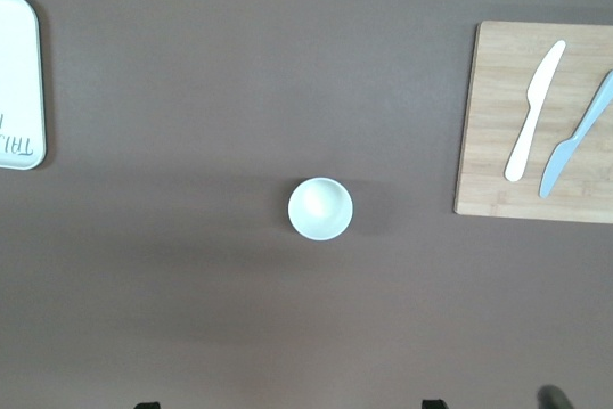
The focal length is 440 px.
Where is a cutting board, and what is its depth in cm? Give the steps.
Pixel: (607, 185)
Edge pixels: (568, 220), (577, 26)
Apparent size = √((577 - 568)² + (220 - 26)²) = 194 px
Real size ≈ 24.3 cm
Distance from the camera = focal length × real size / apparent size = 440 × 24.3 / 194 = 55.1 cm
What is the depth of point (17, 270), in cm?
65.6
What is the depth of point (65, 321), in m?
0.68
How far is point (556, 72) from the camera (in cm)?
54.7
